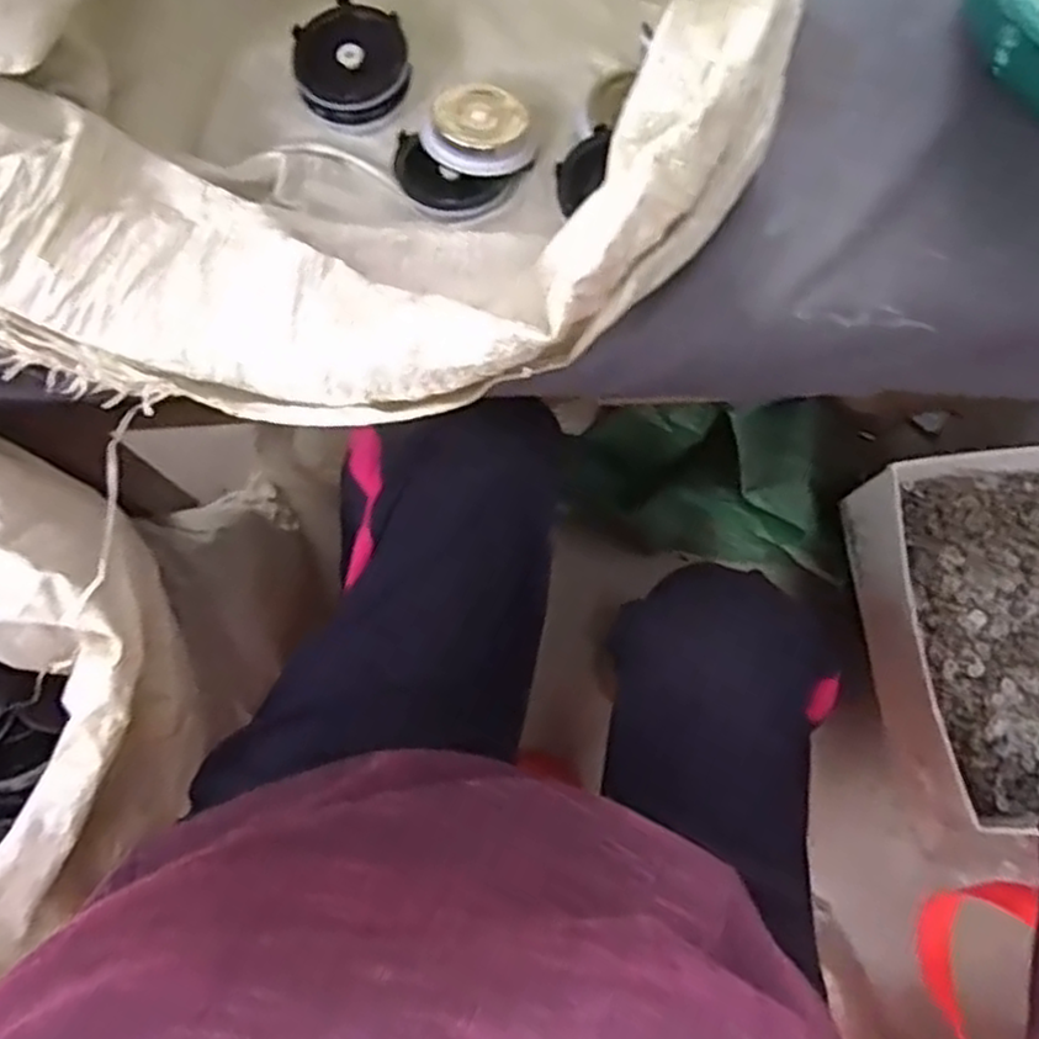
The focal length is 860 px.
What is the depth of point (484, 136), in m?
0.412
